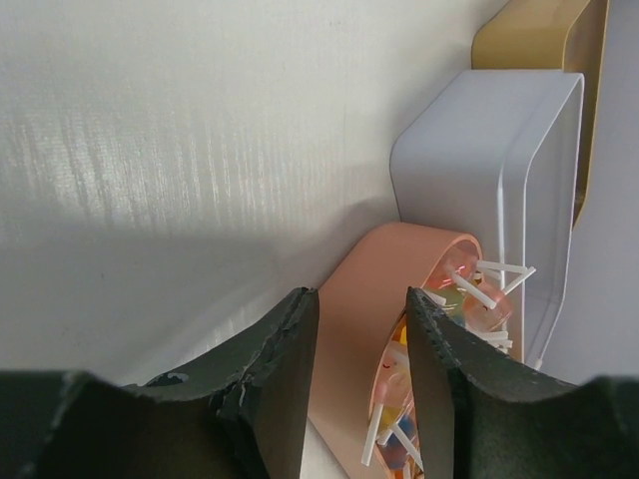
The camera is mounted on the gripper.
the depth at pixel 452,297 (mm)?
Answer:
166 mm
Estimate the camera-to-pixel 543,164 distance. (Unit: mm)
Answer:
265 mm
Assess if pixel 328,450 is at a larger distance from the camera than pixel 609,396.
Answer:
yep
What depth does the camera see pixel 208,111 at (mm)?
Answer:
129 mm
